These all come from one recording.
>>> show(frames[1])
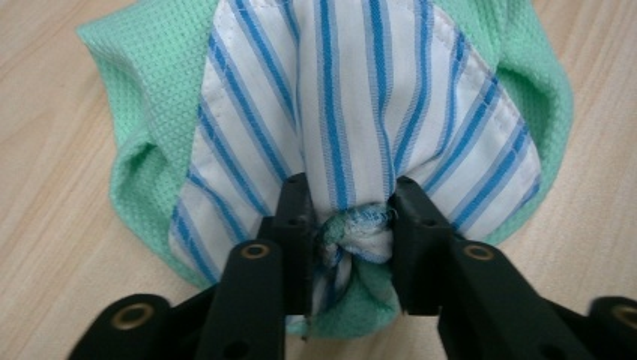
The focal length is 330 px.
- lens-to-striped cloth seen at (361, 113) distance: 8.6 centimetres
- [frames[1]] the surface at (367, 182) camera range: 8.5 centimetres
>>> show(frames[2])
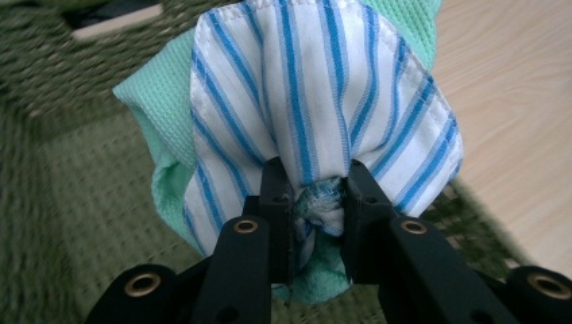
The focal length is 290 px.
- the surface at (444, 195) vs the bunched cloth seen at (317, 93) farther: the surface at (444, 195)
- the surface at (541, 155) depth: 30.4 centimetres
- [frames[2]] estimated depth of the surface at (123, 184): 27.4 centimetres
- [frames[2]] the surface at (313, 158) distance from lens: 8.8 centimetres
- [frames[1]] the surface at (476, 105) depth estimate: 9.4 centimetres
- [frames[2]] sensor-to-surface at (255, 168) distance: 10.9 centimetres
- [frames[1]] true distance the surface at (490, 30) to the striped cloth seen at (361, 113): 5.3 centimetres
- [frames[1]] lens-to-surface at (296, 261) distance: 7.2 centimetres
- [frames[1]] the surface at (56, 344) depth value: 10.9 centimetres
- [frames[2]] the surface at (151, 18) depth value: 28.0 centimetres
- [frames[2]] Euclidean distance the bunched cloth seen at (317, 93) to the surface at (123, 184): 25.1 centimetres
